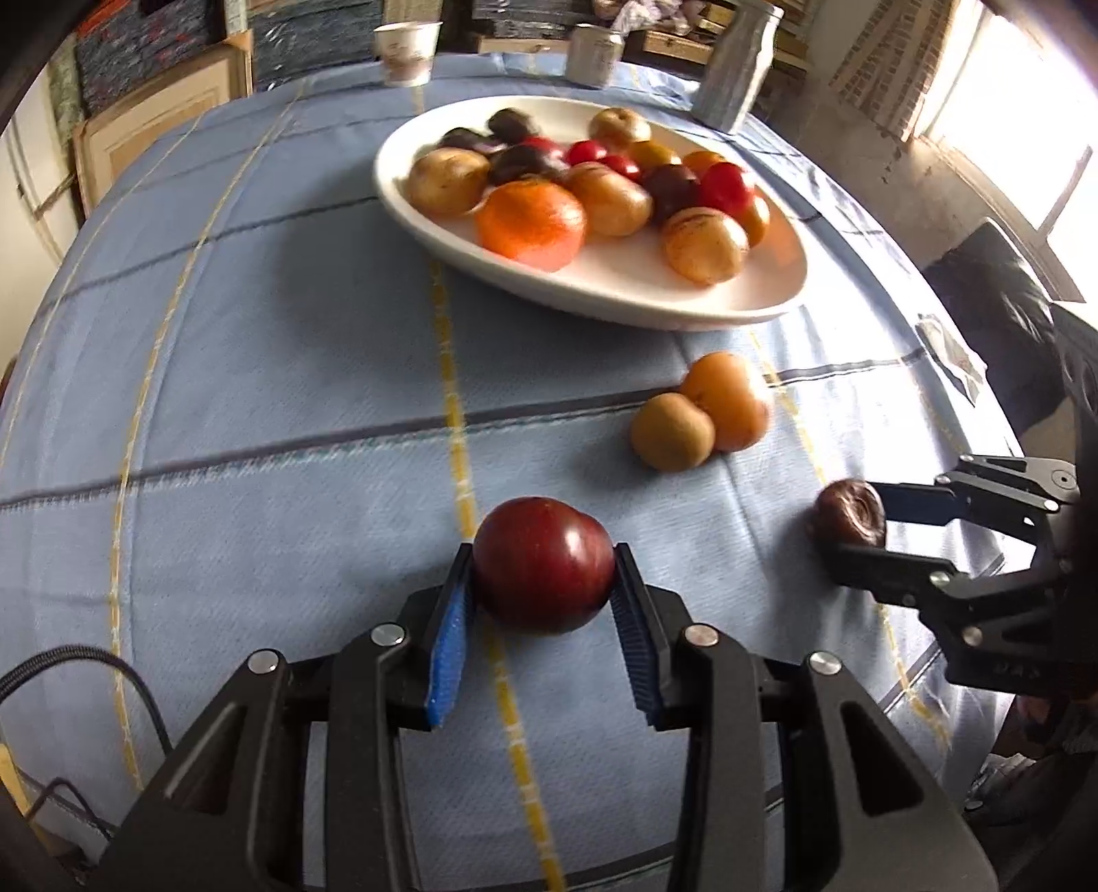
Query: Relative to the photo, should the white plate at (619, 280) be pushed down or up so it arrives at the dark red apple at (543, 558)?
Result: down
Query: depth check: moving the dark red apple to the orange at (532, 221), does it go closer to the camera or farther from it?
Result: farther
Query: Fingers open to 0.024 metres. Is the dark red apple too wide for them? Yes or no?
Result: yes
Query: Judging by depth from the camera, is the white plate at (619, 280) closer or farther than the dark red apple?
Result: farther
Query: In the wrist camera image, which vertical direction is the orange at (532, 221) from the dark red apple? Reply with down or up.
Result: up
